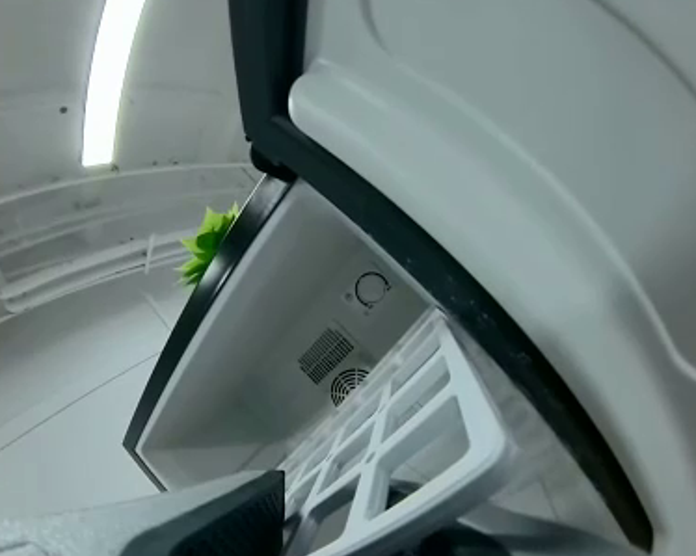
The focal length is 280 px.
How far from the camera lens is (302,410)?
344 mm

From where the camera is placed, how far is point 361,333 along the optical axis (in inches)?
12.13

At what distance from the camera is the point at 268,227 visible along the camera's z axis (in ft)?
0.562

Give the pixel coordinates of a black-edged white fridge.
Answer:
(274,359)

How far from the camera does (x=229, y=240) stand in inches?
6.85

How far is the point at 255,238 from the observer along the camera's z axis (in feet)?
0.562

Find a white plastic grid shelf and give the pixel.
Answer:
(395,428)
